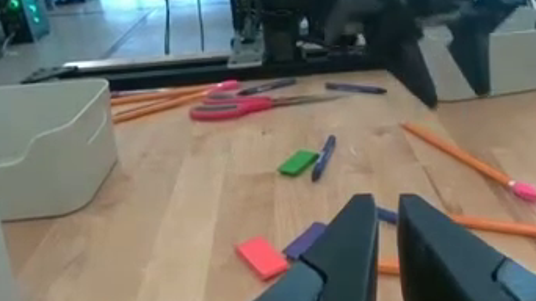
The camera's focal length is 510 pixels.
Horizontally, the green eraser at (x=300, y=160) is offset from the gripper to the left.
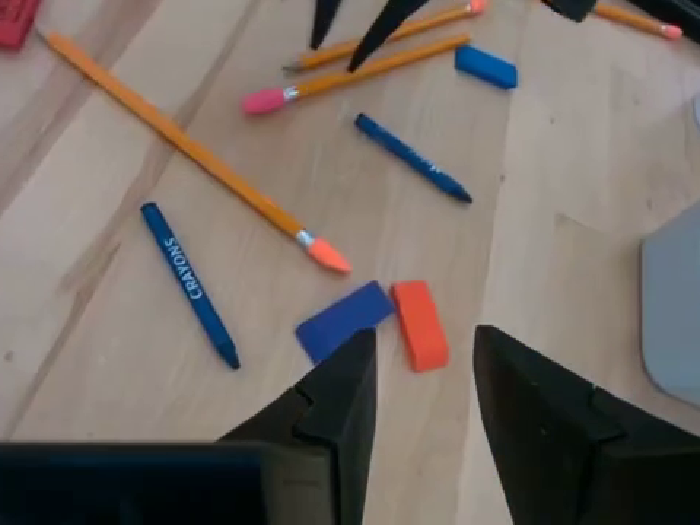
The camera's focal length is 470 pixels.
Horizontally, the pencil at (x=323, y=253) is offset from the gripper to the left.
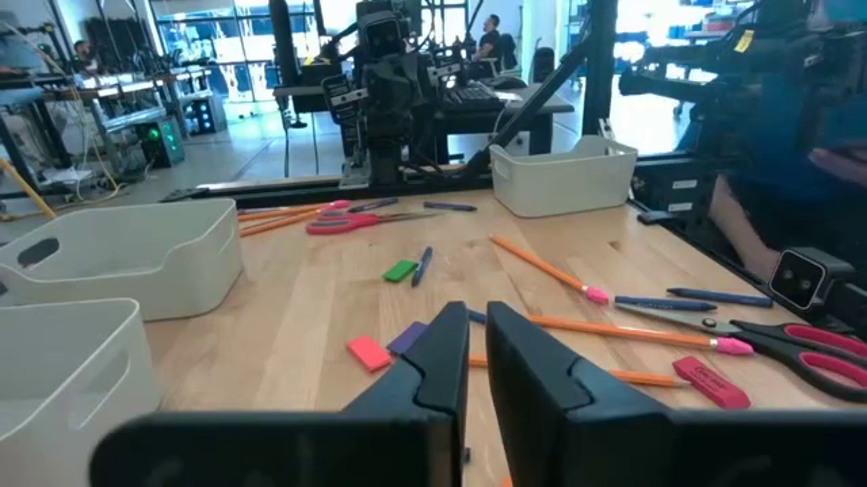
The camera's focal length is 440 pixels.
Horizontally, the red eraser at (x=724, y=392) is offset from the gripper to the right.
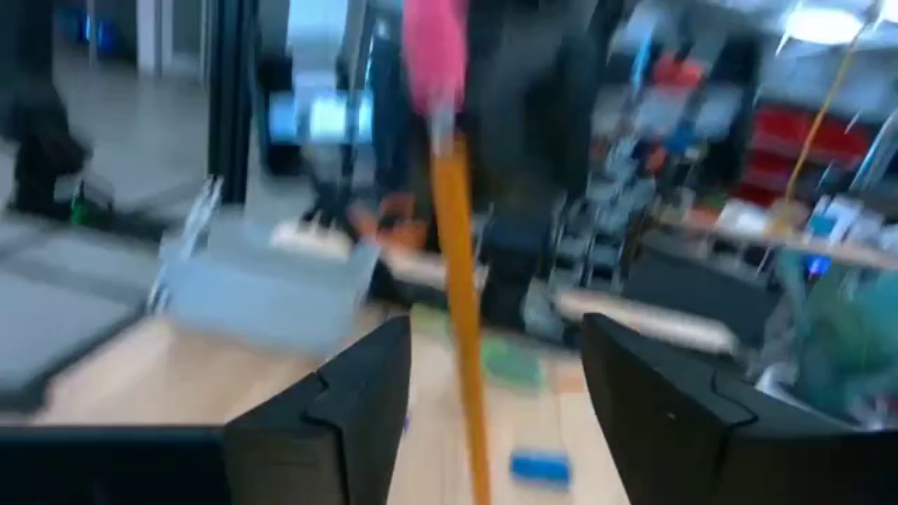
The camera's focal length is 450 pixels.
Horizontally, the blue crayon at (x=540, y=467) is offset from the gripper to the right.
